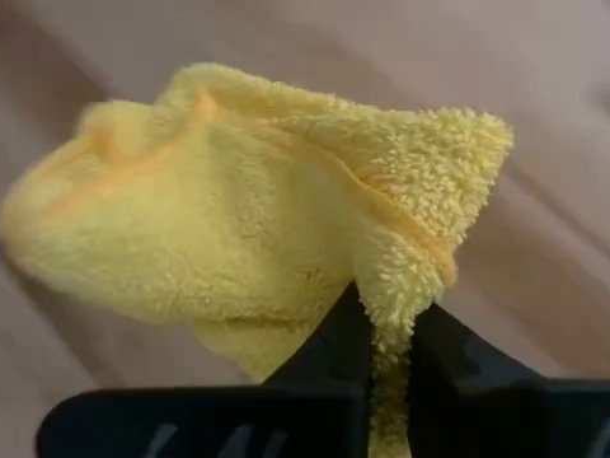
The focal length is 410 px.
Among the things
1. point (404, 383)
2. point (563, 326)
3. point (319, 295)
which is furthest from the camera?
point (563, 326)

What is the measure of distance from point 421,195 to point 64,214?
0.304 ft

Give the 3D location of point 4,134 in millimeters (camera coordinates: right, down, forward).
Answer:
(-131, -42, 193)

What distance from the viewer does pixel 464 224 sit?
90 millimetres

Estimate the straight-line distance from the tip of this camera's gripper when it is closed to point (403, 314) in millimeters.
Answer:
28

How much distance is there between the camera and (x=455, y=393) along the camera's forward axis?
0.05 meters

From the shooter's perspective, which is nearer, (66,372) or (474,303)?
(474,303)

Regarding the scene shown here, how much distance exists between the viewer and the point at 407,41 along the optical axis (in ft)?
0.55

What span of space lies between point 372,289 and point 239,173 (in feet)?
0.17

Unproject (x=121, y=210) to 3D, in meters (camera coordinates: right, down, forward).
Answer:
(-0.048, -0.005, 0.114)

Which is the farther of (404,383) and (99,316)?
(99,316)

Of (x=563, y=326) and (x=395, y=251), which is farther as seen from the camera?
(x=563, y=326)

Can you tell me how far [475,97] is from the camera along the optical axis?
0.16 m

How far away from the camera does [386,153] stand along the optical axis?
9.4 centimetres

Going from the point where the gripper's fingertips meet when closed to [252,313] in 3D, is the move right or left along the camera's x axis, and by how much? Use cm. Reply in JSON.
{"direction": "left", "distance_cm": 3.4}

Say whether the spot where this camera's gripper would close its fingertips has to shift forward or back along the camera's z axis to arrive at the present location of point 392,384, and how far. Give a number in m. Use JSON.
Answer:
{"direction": "back", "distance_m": 0.028}

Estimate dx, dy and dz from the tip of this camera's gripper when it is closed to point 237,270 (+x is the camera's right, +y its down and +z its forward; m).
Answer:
(-0.038, -0.008, 0.001)

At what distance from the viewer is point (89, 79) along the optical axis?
0.19 metres

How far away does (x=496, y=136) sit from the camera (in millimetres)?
92

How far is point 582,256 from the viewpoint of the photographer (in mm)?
142

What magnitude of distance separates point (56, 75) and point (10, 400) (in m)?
0.14

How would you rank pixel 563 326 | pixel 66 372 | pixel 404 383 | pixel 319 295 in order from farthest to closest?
pixel 66 372 → pixel 563 326 → pixel 319 295 → pixel 404 383

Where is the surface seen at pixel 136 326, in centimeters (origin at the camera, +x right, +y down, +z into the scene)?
(-6.4, 3.8, 16.5)

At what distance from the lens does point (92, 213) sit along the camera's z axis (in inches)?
4.49

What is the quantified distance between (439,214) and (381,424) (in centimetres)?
4.5

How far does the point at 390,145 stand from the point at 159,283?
2.67 inches

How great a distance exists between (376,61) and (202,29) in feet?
0.26
